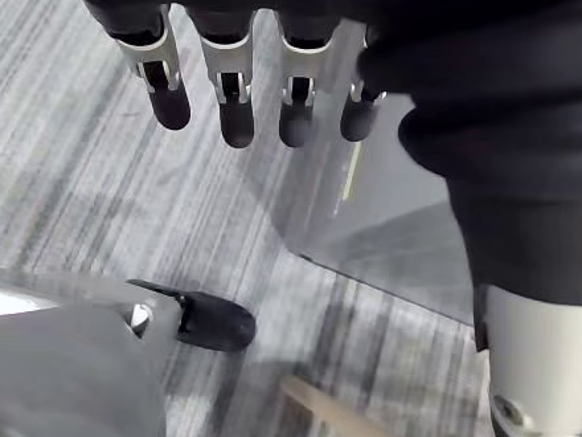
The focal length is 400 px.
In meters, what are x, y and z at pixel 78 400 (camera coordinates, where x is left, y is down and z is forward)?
(0.081, 0.069, 0.163)

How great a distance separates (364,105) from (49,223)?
0.521 meters

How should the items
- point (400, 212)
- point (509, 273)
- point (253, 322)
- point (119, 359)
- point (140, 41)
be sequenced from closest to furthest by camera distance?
point (509, 273) < point (140, 41) < point (119, 359) < point (400, 212) < point (253, 322)

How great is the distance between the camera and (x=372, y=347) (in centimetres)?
59.9

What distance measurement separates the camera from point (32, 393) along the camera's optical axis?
0.502ft

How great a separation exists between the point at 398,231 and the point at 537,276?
1.002 feet

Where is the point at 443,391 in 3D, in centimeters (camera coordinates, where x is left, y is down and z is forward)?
(-23.3, 26.2, 61.3)

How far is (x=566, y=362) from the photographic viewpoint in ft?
0.328

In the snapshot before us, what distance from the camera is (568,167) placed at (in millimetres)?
56

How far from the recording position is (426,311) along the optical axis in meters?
0.630

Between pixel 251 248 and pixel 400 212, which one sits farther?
pixel 251 248

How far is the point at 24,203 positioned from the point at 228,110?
19.08 inches

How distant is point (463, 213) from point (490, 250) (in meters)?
0.010

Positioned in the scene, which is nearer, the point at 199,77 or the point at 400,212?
the point at 400,212

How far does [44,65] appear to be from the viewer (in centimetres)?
56.9

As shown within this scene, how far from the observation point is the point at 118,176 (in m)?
0.558

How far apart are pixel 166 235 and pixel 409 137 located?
522 mm

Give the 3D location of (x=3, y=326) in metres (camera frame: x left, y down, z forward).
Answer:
(0.120, 0.045, 0.179)

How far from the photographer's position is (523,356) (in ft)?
0.351

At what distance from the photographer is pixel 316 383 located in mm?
573

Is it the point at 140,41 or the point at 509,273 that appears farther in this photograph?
the point at 140,41

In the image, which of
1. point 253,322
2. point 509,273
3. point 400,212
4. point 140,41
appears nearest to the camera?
point 509,273

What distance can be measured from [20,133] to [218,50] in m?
0.536
